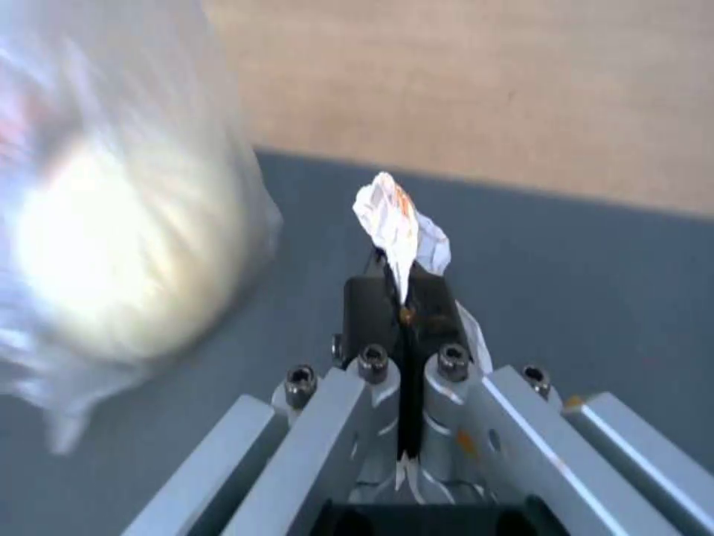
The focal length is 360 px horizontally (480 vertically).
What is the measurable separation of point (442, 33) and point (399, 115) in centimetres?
6.1

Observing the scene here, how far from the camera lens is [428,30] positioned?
21.1 cm

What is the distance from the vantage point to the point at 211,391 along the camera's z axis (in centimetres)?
12.2

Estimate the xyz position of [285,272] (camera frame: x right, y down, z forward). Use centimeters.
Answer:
(-2.8, 0.1, 14.0)

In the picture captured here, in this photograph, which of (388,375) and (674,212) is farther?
(674,212)

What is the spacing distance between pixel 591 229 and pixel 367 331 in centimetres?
11.0

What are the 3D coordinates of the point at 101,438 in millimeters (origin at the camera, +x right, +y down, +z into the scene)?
(-83, 40, 116)

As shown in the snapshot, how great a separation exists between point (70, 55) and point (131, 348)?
0.182 feet

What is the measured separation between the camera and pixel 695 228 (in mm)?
151

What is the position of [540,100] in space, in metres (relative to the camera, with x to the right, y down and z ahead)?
(0.094, -0.066, 0.186)

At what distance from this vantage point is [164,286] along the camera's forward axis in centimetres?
9.8

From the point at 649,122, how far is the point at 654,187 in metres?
0.04

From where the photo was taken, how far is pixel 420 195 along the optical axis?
0.16m

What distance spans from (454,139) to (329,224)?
0.07m

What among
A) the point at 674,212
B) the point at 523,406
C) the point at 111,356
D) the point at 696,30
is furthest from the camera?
the point at 696,30

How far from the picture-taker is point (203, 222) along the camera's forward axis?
10.6 cm

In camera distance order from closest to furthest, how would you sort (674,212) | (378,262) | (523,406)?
1. (523,406)
2. (378,262)
3. (674,212)

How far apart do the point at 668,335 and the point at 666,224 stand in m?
0.04

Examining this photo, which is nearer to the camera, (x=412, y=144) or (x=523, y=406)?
(x=523, y=406)

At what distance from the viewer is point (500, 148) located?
172 mm

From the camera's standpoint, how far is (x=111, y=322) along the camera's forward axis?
9.2 cm

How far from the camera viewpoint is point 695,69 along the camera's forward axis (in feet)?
0.65
